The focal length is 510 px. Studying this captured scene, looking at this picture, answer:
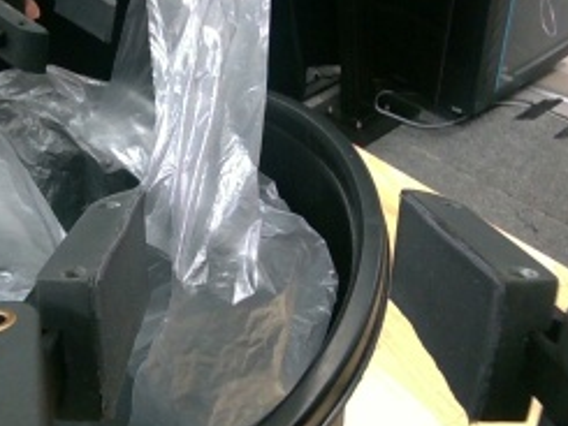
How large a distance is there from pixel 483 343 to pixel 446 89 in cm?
167.1

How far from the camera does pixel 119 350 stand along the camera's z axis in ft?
0.26

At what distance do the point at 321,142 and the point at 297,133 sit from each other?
18mm

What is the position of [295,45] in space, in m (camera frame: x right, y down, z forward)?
(0.034, -0.536, 1.601)

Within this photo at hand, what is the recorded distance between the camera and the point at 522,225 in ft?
4.53

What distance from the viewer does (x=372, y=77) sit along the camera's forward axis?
1.75m

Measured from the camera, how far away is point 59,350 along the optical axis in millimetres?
67

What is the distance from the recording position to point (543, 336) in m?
0.07

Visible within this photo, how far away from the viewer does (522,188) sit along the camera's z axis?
4.829ft

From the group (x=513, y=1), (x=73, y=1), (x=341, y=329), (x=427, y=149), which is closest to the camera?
(x=341, y=329)

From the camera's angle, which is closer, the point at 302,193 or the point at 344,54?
the point at 302,193

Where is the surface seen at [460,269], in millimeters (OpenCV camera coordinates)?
(27, 9, 82)

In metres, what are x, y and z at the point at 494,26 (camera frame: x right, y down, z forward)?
(0.584, -0.522, 1.452)

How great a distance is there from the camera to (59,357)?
0.07 metres

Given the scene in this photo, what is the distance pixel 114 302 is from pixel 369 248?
12.3 centimetres

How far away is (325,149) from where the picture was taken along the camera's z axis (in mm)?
235

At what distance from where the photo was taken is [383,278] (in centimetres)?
18.0

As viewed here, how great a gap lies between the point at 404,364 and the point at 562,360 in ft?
1.28

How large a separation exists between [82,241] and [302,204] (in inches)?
7.61

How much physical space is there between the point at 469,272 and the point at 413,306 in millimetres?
20

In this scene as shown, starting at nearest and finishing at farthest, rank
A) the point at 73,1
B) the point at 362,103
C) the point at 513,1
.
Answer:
1. the point at 73,1
2. the point at 513,1
3. the point at 362,103

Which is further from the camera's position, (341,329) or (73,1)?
(73,1)

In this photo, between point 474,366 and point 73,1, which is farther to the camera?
point 73,1
